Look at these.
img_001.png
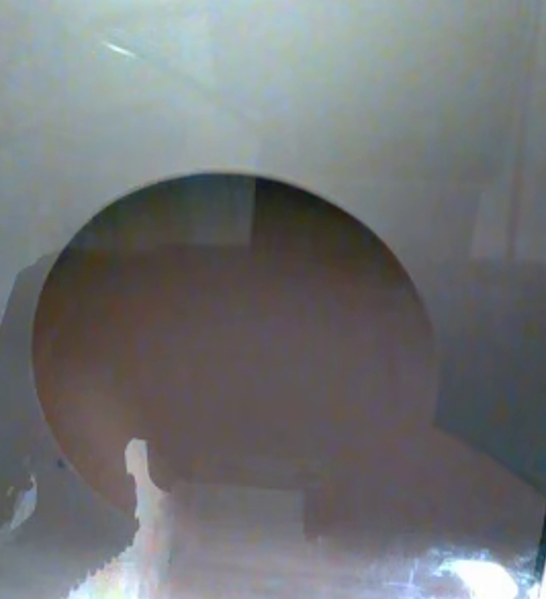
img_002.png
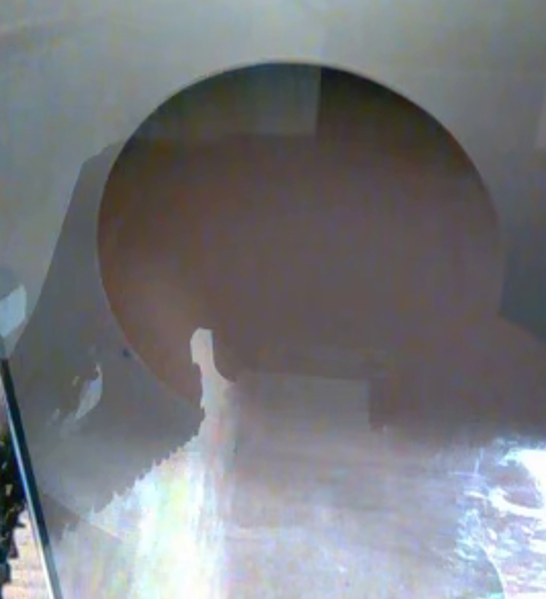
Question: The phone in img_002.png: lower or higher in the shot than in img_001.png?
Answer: higher

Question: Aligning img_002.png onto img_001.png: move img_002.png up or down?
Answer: down

